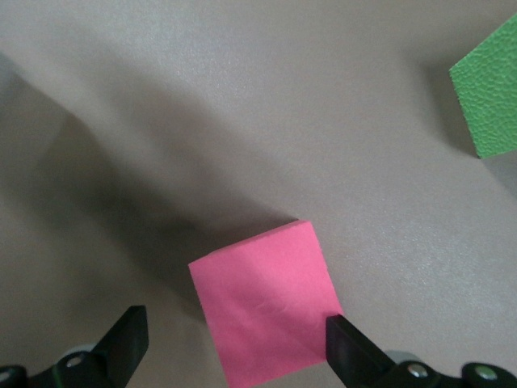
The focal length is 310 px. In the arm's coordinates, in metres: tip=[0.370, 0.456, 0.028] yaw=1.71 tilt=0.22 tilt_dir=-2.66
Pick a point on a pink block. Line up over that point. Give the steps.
Pink block: at (266, 291)
Going straight down, the gripper lands at: (239, 309)
Offset right in the image: about 0.016 m
Offset up in the image: about 0.014 m
Image right, in the arm's axes = (cos(yaw), sin(yaw)) = (cos(1.71), sin(1.71)) = (-0.139, 0.990)
Image up, in the arm's axes = (-sin(yaw), cos(yaw)) = (-0.990, -0.139)
Move = offset right * image right + offset up * image up = 0.016 * (-0.139, 0.990) + 0.014 * (-0.990, -0.139) = (-0.016, 0.014) m
Goal = tip + move = (0.370, 0.456) + (-0.016, 0.014) = (0.354, 0.470) m
Length of the move = sqrt((-0.016)^2 + 0.014^2) = 0.021 m
Lined up before moving (within 0.02 m)? 0.021 >= 0.02, so no
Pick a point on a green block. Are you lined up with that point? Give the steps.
Green block: at (483, 77)
Going straight down, the gripper lands at: (239, 309)
Offset right in the image: about 0.134 m
Offset up in the image: about 0.122 m
Image right, in the arm's axes = (cos(yaw), sin(yaw)) = (cos(1.71), sin(1.71)) = (-0.139, 0.990)
Image up, in the arm's axes = (-sin(yaw), cos(yaw)) = (-0.990, -0.139)
Move = offset right * image right + offset up * image up = 0.134 * (-0.139, 0.990) + 0.122 * (-0.990, -0.139) = (-0.139, 0.116) m
Goal = tip + move = (0.370, 0.456) + (-0.139, 0.116) = (0.231, 0.572) m
Length of the move = sqrt((-0.139)^2 + 0.116^2) = 0.181 m
Lined up (within 0.02 m)? 0.181 >= 0.02, so no
